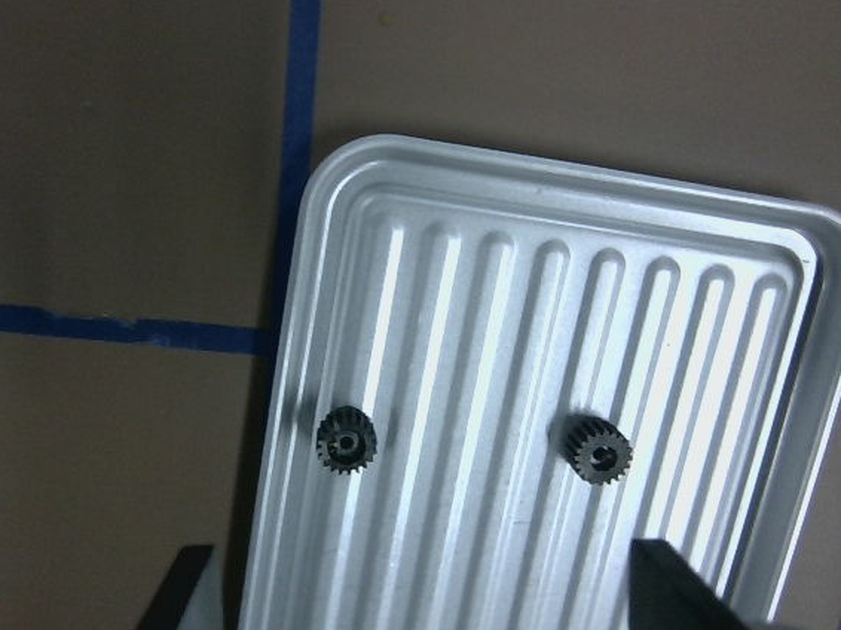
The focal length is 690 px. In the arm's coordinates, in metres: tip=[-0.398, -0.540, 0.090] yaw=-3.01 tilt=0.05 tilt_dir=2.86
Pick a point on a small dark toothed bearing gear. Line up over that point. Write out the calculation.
Small dark toothed bearing gear: pixel (346, 443)
Where the gripper would land: (391, 436)
Error right in the picture: about -0.016 m
Error up in the picture: about 0.001 m
Picture right, in the arm's axes = (cos(yaw), sin(yaw)) = (cos(-3.01), sin(-3.01)) = (-0.991, -0.131)
Picture up, in the arm's axes = (-sin(yaw), cos(yaw)) = (0.131, -0.991)
Move = error right * picture right + error up * picture up = -0.016 * (-0.991, -0.131) + 0.001 * (0.131, -0.991) = (0.016, 0.001) m
Goal = tip + move = (-0.398, -0.540) + (0.016, 0.001) = (-0.382, -0.539) m
Distance to move = sqrt(0.016^2 + 0.001^2) = 0.016 m
Lined up already (within 0.02 m)? 0.016 < 0.02, so yes
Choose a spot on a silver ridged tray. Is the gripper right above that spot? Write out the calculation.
Silver ridged tray: pixel (482, 294)
Where the gripper would land: (391, 436)
Error right in the picture: about 0.033 m
Error up in the picture: about 0.052 m
Picture right, in the arm's axes = (cos(yaw), sin(yaw)) = (cos(-3.01), sin(-3.01)) = (-0.991, -0.131)
Picture up, in the arm's axes = (-sin(yaw), cos(yaw)) = (0.131, -0.991)
Move = error right * picture right + error up * picture up = 0.033 * (-0.991, -0.131) + 0.052 * (0.131, -0.991) = (-0.026, -0.056) m
Goal = tip + move = (-0.398, -0.540) + (-0.026, -0.056) = (-0.424, -0.596) m
Distance to move = sqrt((-0.026)^2 + (-0.056)^2) = 0.062 m
Lined up (within 0.02 m)? 0.062 >= 0.02, so no
